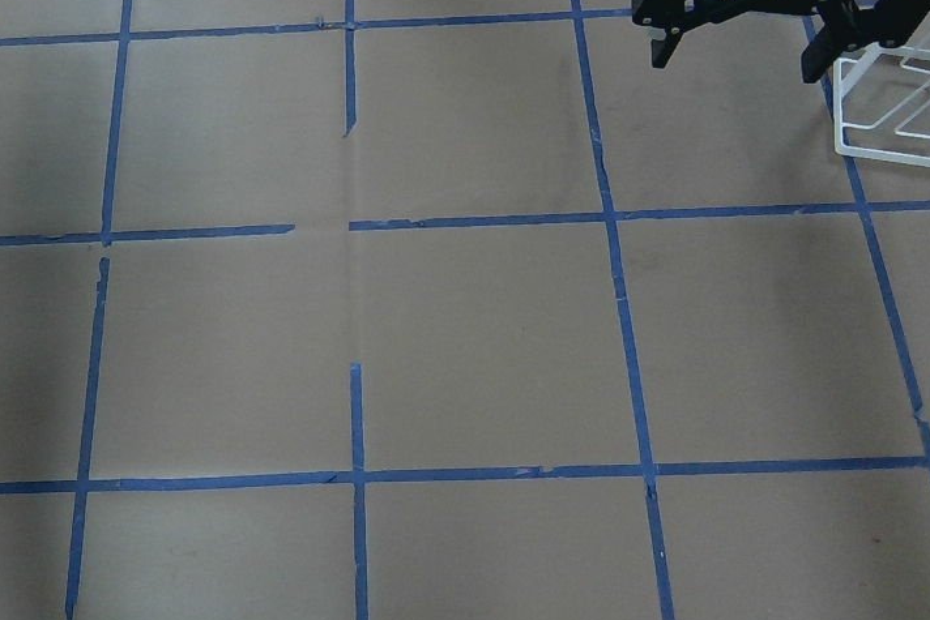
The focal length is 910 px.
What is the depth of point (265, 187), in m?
0.901
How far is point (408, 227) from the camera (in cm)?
87.7
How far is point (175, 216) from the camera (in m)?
0.898
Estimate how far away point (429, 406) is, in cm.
80.6
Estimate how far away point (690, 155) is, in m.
0.898
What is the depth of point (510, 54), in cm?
95.4
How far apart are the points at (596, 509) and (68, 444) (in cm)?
46.0
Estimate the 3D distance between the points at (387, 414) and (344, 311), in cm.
10.5
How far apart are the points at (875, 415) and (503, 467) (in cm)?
32.4
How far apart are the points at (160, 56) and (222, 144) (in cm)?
13.3
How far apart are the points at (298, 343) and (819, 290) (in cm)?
47.8
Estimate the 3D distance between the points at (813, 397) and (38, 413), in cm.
68.5
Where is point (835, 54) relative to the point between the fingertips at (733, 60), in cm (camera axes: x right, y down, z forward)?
4.3, 0.3, -3.7
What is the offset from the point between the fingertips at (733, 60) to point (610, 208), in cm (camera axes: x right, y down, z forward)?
1.7, 8.1, 30.7
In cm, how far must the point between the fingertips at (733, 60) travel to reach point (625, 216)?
31.8
